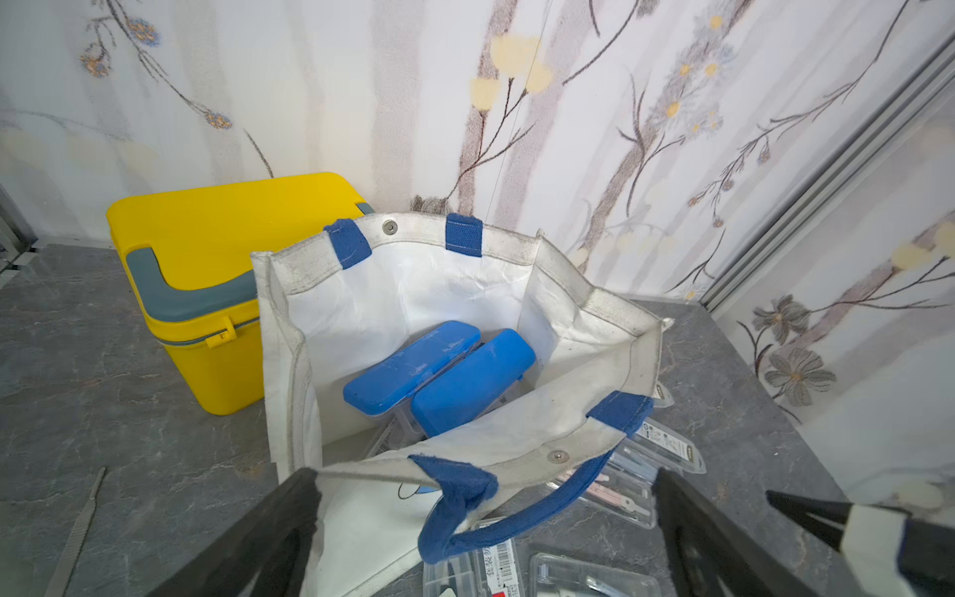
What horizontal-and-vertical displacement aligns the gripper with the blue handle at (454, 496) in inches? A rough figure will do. left 1, then down 2
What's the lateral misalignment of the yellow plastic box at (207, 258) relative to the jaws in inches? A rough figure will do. left 9
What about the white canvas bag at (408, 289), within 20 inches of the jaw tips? yes
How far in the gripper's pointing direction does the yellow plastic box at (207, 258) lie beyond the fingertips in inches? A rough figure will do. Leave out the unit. 7
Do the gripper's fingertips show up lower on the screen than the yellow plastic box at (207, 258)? yes
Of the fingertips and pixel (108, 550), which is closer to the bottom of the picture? pixel (108, 550)
